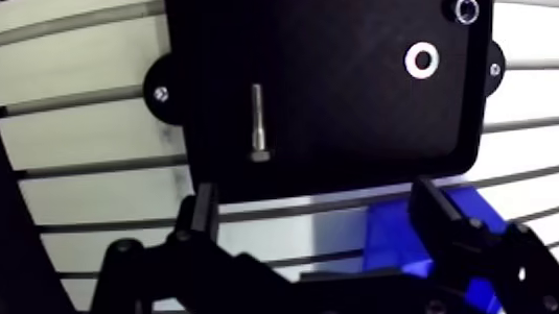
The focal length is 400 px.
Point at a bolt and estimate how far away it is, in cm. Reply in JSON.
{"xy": [260, 123], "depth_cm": 23.6}
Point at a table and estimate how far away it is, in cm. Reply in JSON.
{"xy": [77, 61], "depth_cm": 23.0}
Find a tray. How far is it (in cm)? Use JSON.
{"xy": [326, 71], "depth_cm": 23.6}
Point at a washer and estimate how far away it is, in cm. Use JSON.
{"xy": [421, 59], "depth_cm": 23.3}
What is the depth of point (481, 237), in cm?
11.5
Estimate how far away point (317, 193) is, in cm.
25.8
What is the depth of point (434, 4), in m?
0.219
